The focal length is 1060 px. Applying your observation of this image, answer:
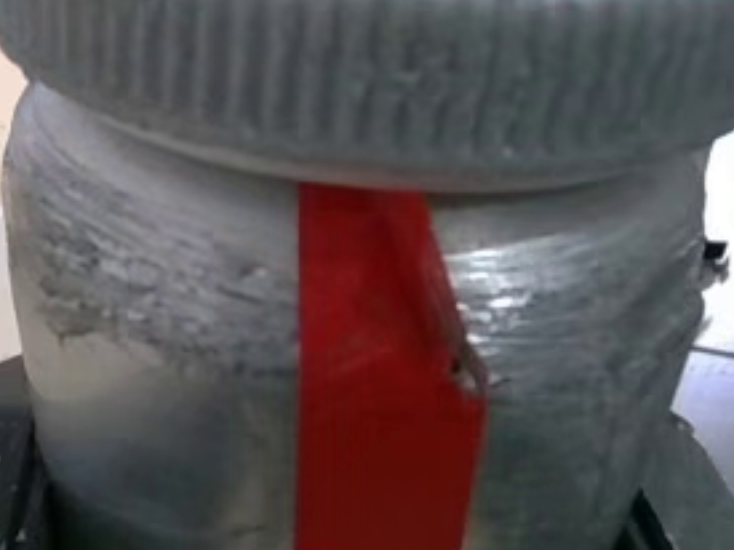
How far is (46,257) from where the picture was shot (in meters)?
0.061

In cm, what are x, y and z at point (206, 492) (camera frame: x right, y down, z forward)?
(-0.9, 1.3, 6.0)

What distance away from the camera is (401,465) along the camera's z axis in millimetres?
59

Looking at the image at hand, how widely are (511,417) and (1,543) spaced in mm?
31

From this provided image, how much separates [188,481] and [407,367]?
0.048 feet

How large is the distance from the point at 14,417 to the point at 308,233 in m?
0.030

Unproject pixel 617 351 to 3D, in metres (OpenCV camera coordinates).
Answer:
(0.014, 0.004, 0.063)

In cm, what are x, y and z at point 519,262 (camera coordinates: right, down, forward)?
(0.8, -0.1, 5.9)

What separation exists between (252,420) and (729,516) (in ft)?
0.110

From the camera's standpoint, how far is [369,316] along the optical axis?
5.7 cm

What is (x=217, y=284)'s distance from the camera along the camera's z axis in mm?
57

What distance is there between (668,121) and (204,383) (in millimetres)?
29

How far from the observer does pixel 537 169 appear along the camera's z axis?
57 mm

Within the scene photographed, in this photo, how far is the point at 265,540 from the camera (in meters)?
0.061

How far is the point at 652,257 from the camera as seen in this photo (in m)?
0.064

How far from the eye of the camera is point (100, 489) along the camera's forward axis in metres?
0.064

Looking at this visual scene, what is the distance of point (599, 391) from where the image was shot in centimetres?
6.3
